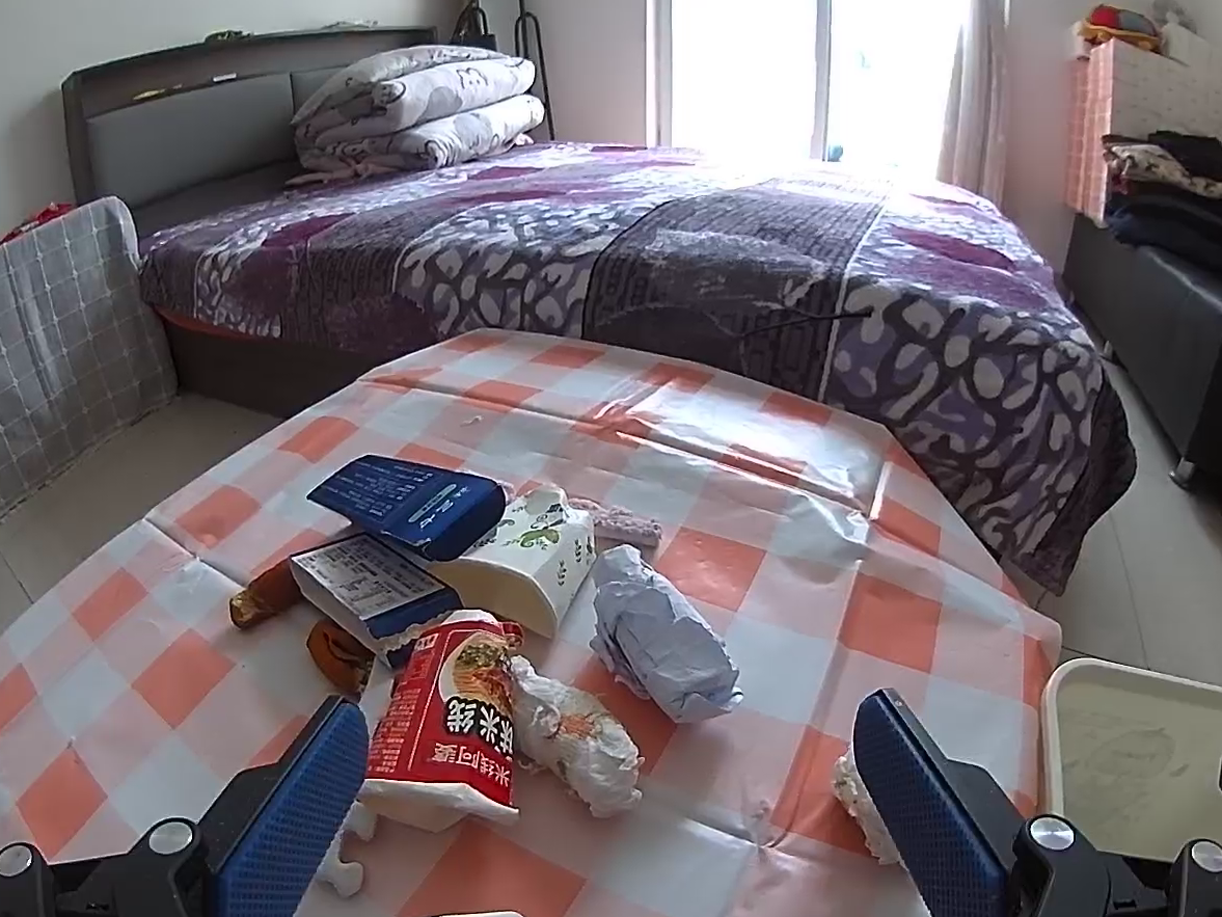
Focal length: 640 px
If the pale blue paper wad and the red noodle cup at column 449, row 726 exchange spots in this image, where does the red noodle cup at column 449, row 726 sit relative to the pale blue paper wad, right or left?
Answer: right
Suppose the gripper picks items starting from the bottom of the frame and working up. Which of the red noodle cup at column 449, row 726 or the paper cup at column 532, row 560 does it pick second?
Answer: the paper cup
